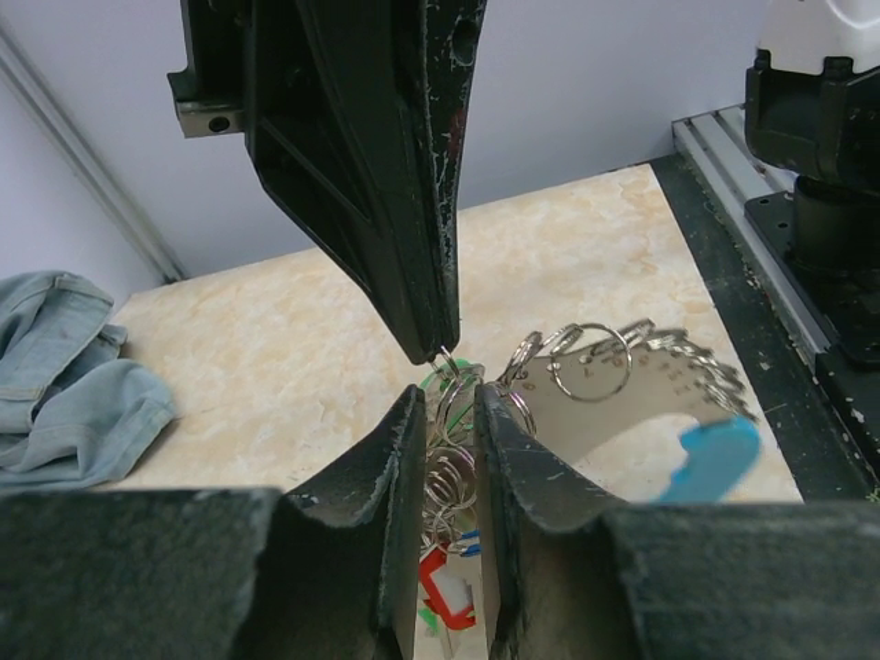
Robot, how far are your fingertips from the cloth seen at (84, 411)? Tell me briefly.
I estimate 44.1 cm.
